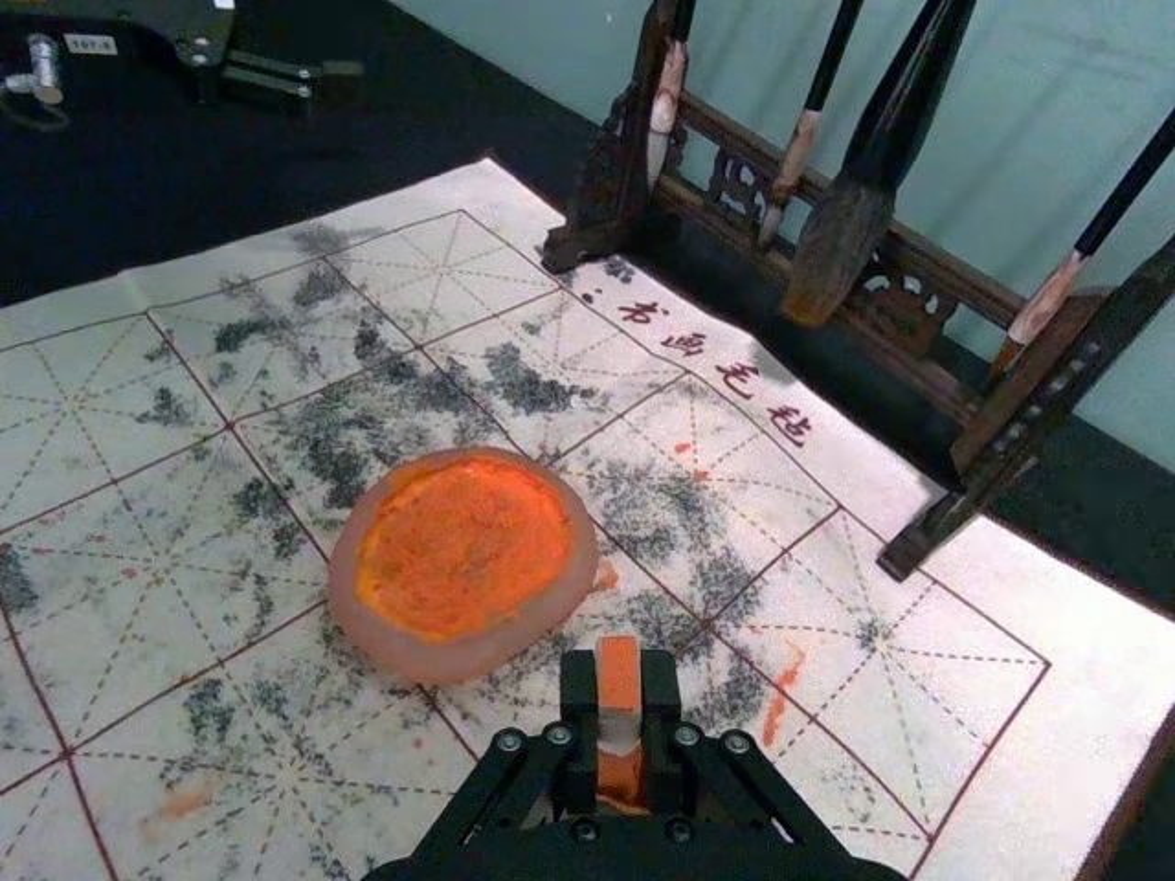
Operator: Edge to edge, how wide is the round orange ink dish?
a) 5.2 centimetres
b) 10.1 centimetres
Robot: b) 10.1 centimetres
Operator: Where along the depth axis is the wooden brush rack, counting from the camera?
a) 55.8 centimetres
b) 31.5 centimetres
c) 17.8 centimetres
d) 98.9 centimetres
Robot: b) 31.5 centimetres
